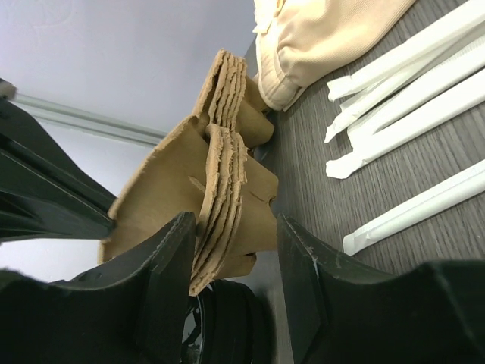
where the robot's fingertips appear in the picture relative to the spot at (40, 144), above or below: below
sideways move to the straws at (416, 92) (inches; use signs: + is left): -3
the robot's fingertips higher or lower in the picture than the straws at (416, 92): lower
